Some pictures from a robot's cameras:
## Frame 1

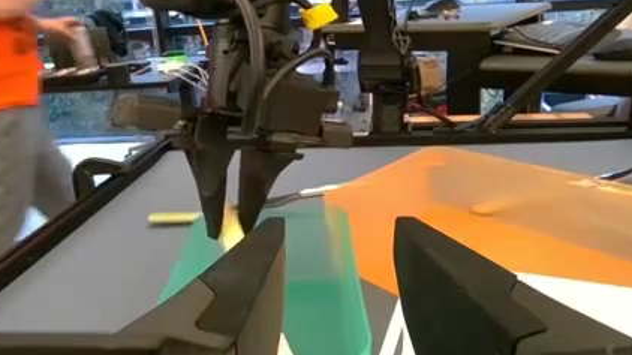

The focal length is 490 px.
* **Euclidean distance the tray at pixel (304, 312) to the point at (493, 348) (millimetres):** 329
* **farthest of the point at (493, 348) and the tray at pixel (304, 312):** tray at pixel (304, 312)
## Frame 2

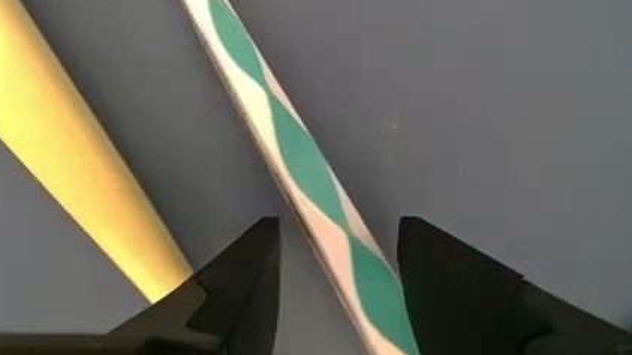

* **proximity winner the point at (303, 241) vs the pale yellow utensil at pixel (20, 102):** pale yellow utensil at pixel (20, 102)
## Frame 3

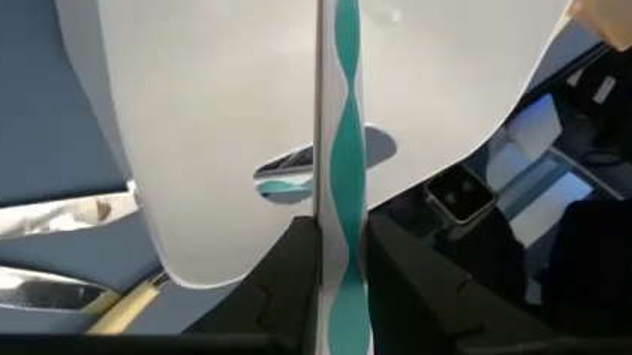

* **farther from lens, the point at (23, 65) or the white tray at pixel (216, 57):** white tray at pixel (216, 57)
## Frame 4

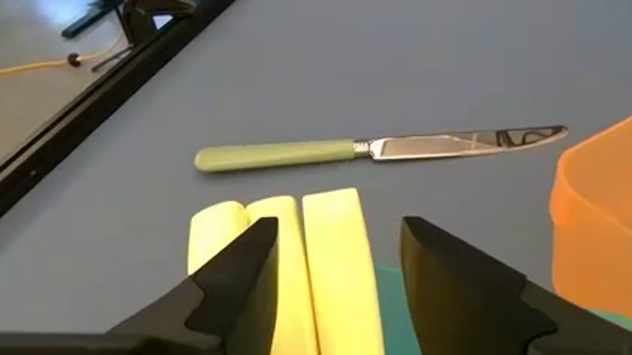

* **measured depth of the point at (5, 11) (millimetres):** 2896
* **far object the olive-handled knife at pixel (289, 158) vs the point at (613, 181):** olive-handled knife at pixel (289, 158)
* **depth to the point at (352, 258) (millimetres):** 141
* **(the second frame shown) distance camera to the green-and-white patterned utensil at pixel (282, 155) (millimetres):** 105
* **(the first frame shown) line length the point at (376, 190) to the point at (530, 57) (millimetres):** 733
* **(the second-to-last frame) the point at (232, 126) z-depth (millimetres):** 195
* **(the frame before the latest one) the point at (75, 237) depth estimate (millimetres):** 199
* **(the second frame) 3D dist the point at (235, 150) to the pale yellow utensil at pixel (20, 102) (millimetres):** 43
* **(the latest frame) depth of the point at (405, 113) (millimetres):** 312
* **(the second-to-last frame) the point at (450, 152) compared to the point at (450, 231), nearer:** point at (450, 152)
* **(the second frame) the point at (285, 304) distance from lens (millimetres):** 118
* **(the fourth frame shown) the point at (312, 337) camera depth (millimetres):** 132
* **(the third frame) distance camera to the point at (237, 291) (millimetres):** 71
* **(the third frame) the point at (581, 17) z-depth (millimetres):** 307
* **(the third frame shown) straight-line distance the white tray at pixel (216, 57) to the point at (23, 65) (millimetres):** 67
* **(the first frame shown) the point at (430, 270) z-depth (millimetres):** 86
